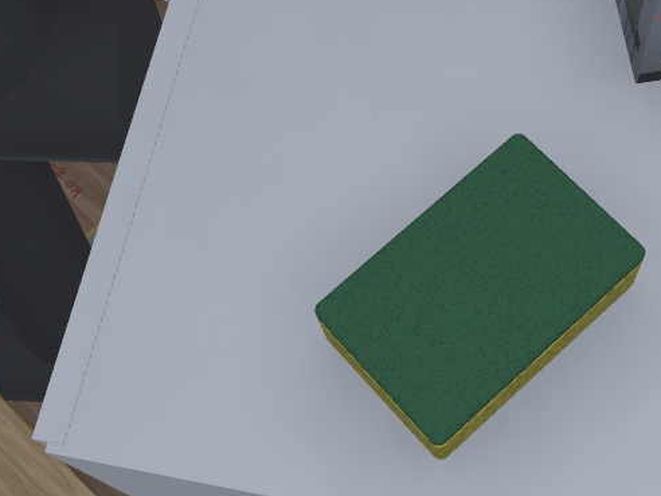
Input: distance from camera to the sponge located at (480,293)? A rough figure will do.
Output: About 37 centimetres
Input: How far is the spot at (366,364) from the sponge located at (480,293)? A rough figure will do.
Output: About 4 centimetres
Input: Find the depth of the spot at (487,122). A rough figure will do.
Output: About 43 centimetres
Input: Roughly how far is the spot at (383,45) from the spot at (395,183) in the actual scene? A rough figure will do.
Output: About 6 centimetres
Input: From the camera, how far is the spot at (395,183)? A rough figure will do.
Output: About 42 centimetres
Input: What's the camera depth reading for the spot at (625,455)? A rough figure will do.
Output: About 38 centimetres
